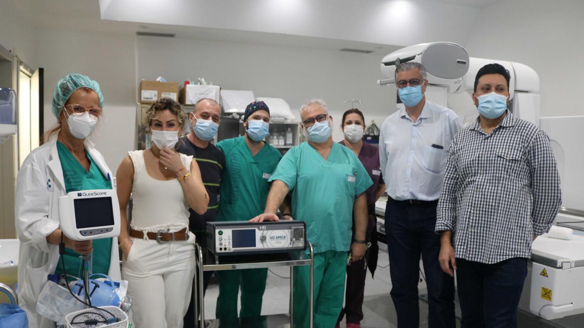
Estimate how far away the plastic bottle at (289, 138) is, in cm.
547.3
